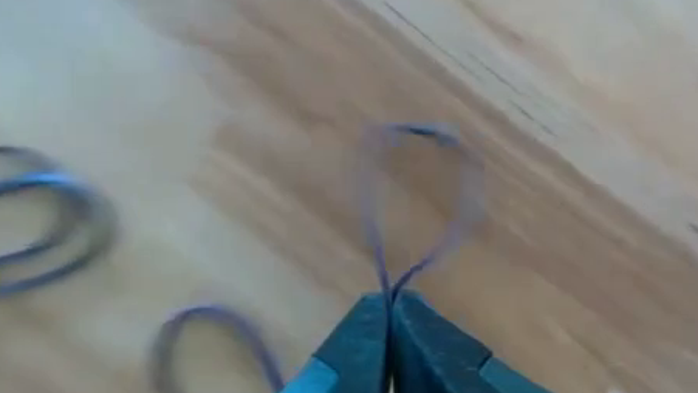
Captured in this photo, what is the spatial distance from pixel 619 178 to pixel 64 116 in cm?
13.9

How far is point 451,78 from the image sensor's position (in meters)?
0.121

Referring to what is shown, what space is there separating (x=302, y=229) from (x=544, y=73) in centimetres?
6.9

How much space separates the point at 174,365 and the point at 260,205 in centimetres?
5.0

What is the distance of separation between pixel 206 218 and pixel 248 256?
0.56 inches

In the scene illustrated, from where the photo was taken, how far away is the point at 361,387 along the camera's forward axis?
0.063 m

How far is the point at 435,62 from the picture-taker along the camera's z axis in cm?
12.1

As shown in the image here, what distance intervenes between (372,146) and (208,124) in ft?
0.135

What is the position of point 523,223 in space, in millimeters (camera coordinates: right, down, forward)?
(43, 7, 122)

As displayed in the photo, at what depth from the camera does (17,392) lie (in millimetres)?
136

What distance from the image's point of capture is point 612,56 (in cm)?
11.8

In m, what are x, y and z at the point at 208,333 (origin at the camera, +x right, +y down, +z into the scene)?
(-0.037, 0.036, 0.131)

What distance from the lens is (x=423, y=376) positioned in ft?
0.238

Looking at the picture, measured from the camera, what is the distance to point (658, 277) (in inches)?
4.77

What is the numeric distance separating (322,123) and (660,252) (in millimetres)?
88

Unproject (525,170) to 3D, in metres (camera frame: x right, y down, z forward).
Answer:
(0.042, -0.006, 0.122)

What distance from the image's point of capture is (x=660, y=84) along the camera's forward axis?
11.8cm

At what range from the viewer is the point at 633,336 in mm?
123
